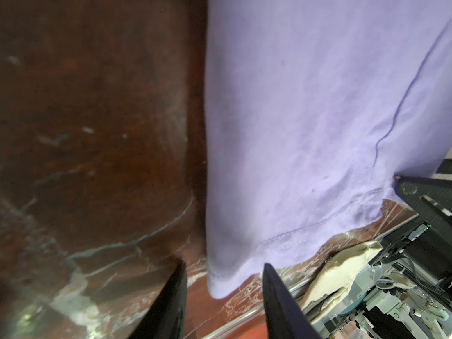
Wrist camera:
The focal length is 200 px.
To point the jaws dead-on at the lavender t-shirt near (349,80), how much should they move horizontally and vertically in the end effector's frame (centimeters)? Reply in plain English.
To line the gripper up with the lavender t-shirt near (349,80) in its own frame, it should move 4.3 centimeters to the right and 8.2 centimeters up.

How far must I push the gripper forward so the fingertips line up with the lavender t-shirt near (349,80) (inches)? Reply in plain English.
The lavender t-shirt near (349,80) lies ahead of the gripper tips, along the gripper axis, by 0.3 inches.

